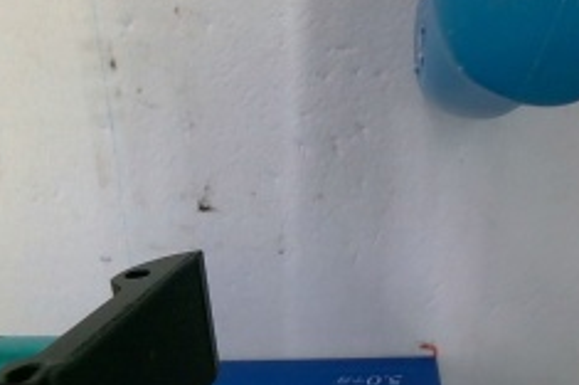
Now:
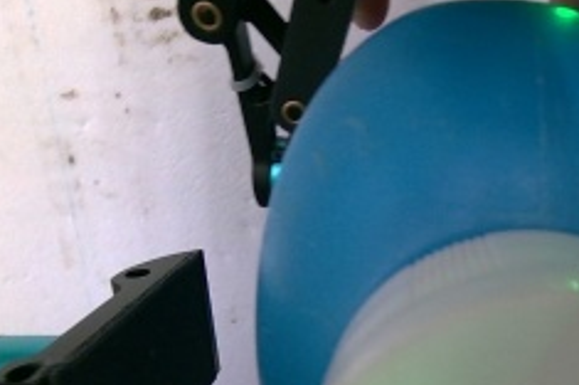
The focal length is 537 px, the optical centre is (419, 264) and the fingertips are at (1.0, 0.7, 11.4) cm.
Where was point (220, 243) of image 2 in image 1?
[271, 162]
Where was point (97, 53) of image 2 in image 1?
out of view
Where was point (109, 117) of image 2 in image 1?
[157, 17]
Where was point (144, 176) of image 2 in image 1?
[191, 85]
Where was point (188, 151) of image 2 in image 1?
[241, 59]
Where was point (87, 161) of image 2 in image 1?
[130, 66]
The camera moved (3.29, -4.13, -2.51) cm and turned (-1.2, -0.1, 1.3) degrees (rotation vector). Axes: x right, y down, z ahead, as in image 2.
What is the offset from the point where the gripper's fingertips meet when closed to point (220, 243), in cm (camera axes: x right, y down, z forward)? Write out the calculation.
Match in image 1: (271, 162)
Lens distortion: small
Without the rotation = (271, 162) rotated by (1.2, 0.1, -1.3) degrees = (269, 154)
Shift in y = 154 − 243 = -89 px
Pixels from centre = 154 − 264 = -110 px
Depth = (focal length × move down − pixels from centre × move ahead) / shift = (537 × (-4.13) − (-110) × (-2.51)) / (-89) = (-2217.81 − 276.1) / (-89) = -2493.91 / (-89) = 28.0 cm
Right of the camera = (x − centre x) × depth / focal length = (220 − 419) × 28.0 / 537 = -10.4 cm
Down from the camera = (y − centre y) × depth / focal length = (243 − 264) × 28.0 / 537 = -1.1 cm
Offset = (right, down, depth) − fingertips = (-10.4, -1.1, 28.0) − (1.0, 0.7, 11.4) = (-11.4, -1.8, 16.6) cm
Would closing now pinch that exact spot? no
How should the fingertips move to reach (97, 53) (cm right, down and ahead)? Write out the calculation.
Match in image 1: out of view, so can't triangulate
Depth by eye ≈ 25.6 cm
Right of the camera ≈ -15.5 cm
Down from the camera ≈ -10.2 cm
Offset = (right, down, depth) − fingertips = (-15.5, -10.2, 25.6) − (1.0, 0.7, 11.4) = (-16.5, -10.9, 14.2) cm
Would closing now pinch that exact spot? no
